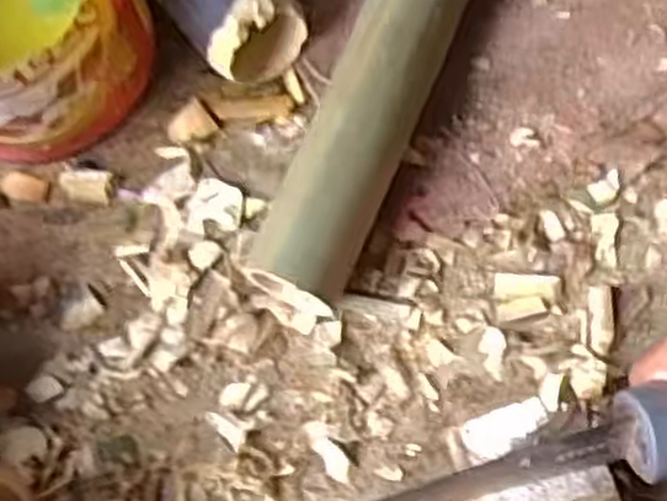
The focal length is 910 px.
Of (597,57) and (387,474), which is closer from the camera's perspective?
(387,474)

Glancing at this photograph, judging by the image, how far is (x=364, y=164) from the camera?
1.608ft

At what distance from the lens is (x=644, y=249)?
50.8 cm

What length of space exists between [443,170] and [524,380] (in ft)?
0.426

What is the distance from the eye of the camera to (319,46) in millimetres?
556

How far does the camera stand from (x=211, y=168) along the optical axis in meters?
0.550

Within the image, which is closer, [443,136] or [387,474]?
[387,474]

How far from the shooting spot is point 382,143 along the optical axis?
19.55 inches

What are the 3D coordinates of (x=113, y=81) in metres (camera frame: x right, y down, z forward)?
(-0.119, -0.091, 0.527)

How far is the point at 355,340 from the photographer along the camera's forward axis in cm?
50.2

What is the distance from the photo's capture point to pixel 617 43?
540mm

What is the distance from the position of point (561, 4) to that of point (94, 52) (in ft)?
0.883

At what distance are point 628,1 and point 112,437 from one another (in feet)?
1.280

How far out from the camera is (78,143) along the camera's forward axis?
1.813ft

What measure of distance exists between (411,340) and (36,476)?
0.209 m

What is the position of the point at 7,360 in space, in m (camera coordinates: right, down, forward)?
(-0.176, 0.061, 0.513)

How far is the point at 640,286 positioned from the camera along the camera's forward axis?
497mm

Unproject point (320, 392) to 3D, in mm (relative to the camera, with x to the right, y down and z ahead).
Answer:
(-6, 77, 490)

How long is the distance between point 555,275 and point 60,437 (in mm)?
283

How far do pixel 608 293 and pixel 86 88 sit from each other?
1.000 ft
